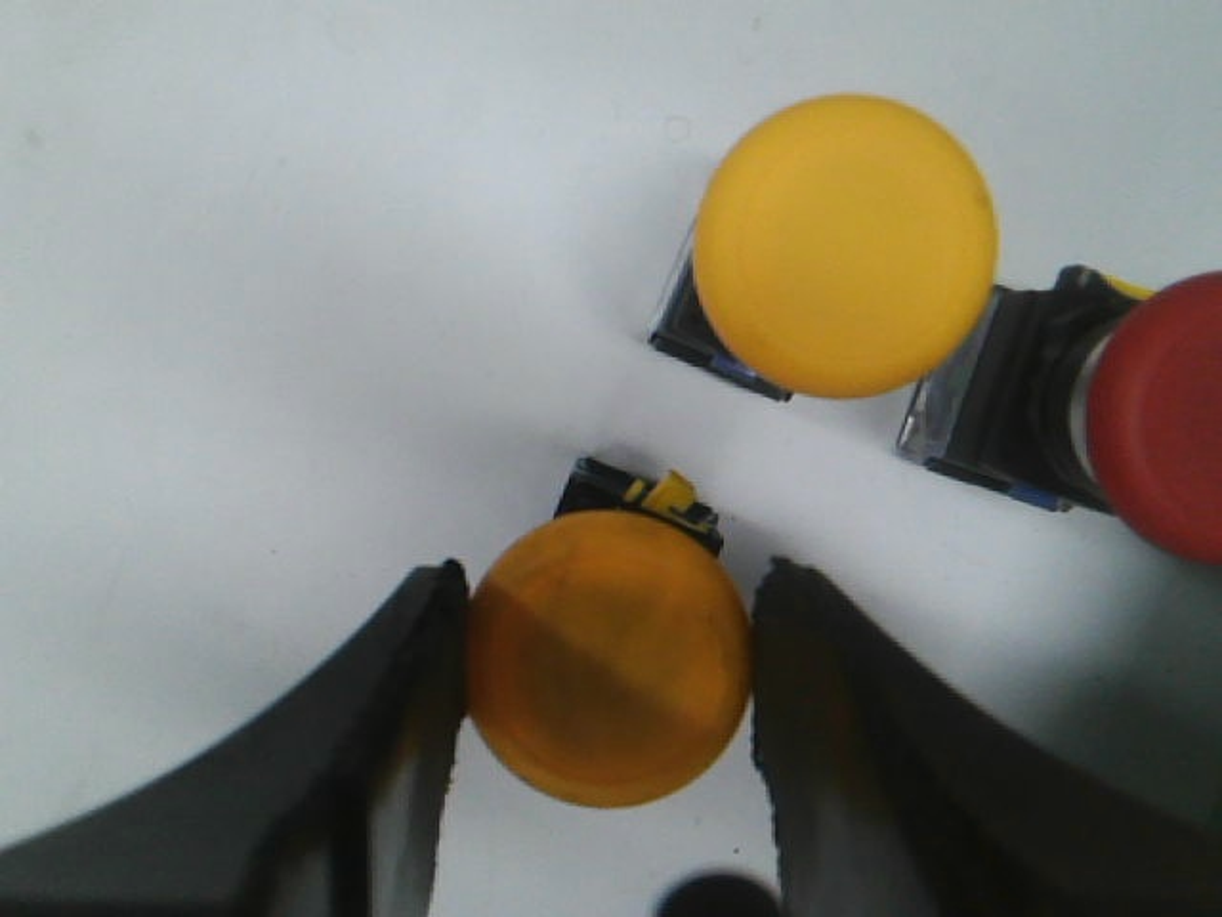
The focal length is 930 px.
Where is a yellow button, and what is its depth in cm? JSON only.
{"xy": [846, 253], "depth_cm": 11.9}
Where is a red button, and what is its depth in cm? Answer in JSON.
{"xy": [1156, 390], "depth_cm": 12.0}
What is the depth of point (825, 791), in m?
0.098
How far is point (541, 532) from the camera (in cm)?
12.8
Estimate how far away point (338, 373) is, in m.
0.193
